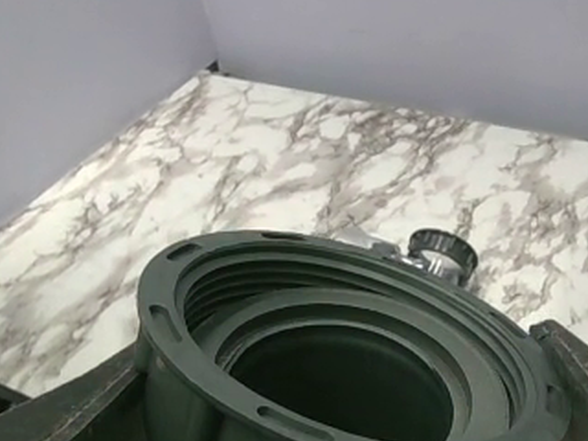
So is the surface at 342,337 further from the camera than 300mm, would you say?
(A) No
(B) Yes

(A) No

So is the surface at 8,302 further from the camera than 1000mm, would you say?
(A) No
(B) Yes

(A) No

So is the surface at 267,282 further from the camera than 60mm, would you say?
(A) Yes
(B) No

(A) Yes

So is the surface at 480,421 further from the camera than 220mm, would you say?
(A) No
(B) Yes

(A) No

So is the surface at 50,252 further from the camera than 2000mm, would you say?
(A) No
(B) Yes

(A) No

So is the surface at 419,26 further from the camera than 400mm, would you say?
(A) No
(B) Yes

(B) Yes

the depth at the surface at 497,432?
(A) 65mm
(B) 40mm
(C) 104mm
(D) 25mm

(C) 104mm

